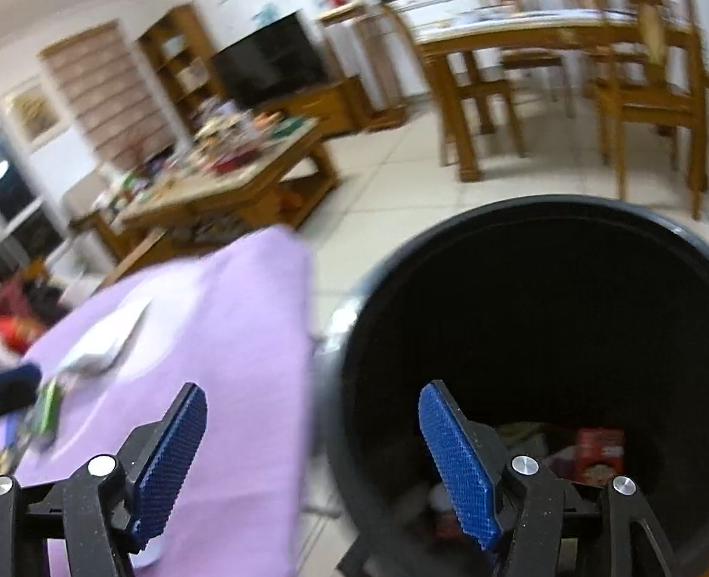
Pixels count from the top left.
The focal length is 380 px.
### Is there a TV in view? Yes or no?
yes

### delta depth pixel (405,147) vs the cluttered wooden coffee table located at (223,182) in feet?
2.6 feet

### Find the black round trash bin. Give the pixel, then the depth in feet.
(551,354), 1.0 feet

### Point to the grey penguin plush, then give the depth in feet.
can't see any grey penguin plush

